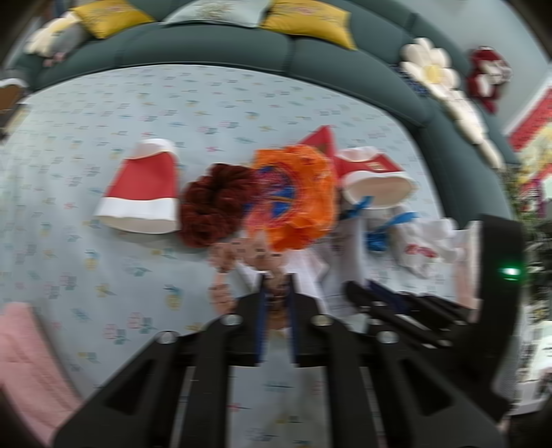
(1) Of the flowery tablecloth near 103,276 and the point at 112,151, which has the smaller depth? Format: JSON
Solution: {"result": "flowery tablecloth near 103,276"}
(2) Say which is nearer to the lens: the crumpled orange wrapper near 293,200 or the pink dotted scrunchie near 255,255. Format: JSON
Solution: {"result": "pink dotted scrunchie"}
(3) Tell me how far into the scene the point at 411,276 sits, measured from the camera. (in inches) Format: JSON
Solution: {"result_in": 8.9}
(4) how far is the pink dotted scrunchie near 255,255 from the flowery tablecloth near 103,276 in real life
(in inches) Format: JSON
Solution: {"result_in": 6.1}
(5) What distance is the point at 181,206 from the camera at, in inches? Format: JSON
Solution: {"result_in": 6.8}
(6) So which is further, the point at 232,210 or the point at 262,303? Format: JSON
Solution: {"result": "point at 232,210"}
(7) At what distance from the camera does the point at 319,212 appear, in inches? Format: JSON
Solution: {"result_in": 6.6}
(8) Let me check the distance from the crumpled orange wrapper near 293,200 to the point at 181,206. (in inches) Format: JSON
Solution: {"result_in": 3.9}
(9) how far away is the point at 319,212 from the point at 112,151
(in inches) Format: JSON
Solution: {"result_in": 10.2}
